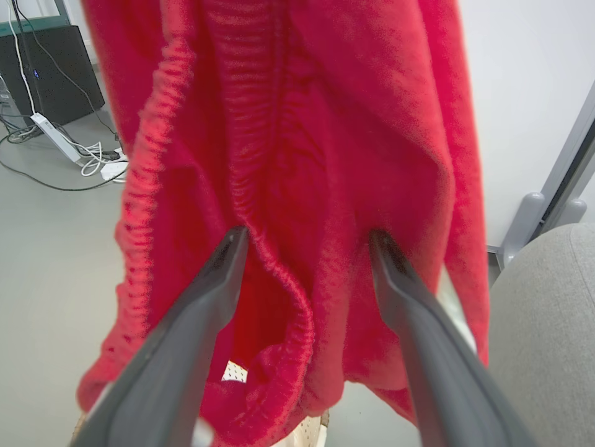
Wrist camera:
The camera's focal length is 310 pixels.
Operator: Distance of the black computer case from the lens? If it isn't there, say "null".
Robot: approximately 157.1 cm
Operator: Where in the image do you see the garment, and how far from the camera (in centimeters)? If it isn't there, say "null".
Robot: <301, 124>, 10.1 cm
